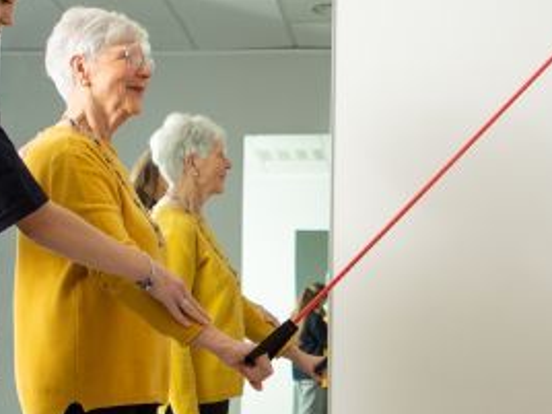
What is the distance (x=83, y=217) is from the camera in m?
1.84

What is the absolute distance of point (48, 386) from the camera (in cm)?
177

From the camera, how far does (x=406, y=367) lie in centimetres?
248

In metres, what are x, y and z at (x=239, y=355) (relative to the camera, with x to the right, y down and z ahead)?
(-0.07, 0.27, 1.97)

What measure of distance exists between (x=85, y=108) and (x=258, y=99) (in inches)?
25.3

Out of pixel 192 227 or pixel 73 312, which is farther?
pixel 192 227

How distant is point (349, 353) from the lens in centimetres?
250

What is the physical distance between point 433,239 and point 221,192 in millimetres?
511

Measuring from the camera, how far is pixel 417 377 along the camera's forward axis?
8.13ft

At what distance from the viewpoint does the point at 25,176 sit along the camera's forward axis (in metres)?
1.53

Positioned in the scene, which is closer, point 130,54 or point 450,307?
point 130,54

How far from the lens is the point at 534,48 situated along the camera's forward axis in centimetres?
254

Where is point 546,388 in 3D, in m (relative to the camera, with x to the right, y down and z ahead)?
(0.63, 0.42, 2.45)

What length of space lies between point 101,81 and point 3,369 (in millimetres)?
894

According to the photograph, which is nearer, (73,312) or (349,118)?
(73,312)

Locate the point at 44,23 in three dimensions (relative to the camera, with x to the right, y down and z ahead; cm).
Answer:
(-55, -44, 269)

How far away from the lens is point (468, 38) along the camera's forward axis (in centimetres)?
257

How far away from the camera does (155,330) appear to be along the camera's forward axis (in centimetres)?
190

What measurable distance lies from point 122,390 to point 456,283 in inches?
38.2

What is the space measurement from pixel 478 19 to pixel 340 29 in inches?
12.9

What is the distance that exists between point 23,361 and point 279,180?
3.04 ft
